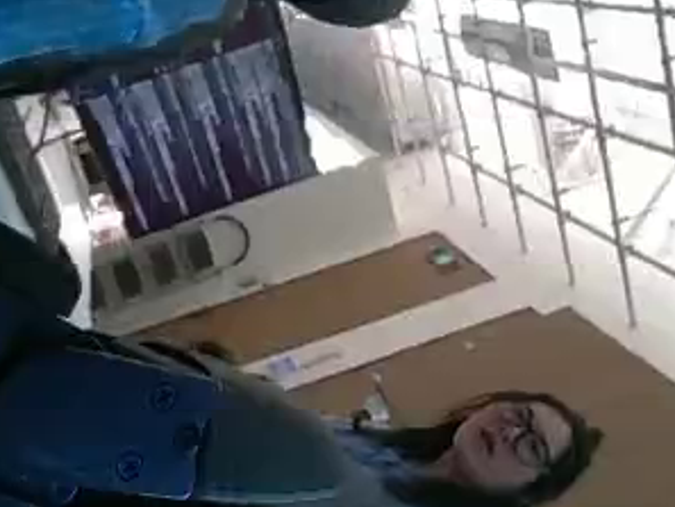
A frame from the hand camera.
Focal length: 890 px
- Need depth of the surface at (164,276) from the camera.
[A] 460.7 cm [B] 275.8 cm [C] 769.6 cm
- A
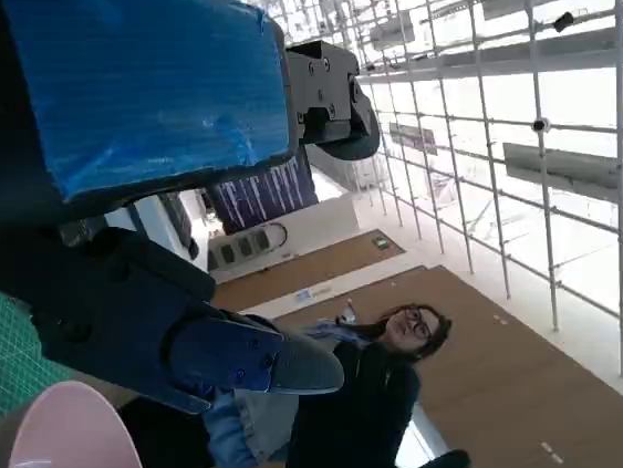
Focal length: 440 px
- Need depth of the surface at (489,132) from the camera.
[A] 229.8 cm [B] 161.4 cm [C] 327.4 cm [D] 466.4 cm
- C
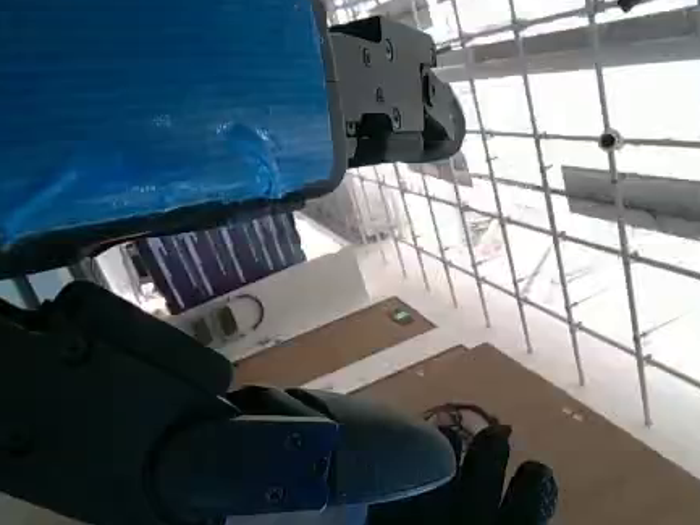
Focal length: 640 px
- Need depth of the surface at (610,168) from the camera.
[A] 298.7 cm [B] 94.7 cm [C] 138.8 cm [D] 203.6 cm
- A
